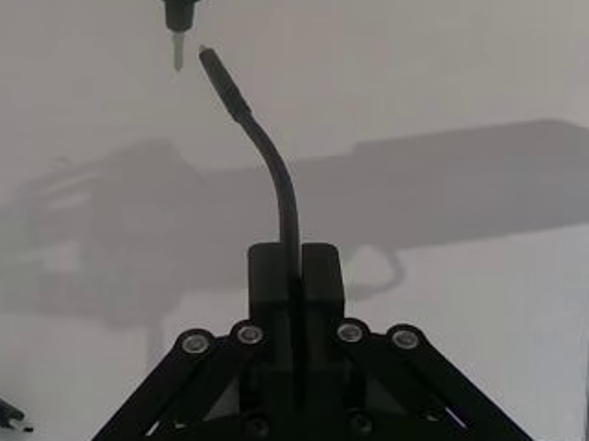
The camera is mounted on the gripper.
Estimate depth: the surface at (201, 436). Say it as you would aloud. Eleven centimetres.
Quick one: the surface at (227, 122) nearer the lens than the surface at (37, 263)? No.
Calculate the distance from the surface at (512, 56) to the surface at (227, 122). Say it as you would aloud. Sixteen centimetres.
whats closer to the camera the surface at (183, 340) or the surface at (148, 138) The surface at (183, 340).
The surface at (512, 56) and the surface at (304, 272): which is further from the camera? The surface at (512, 56).
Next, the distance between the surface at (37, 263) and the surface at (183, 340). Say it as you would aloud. Eighteen centimetres.
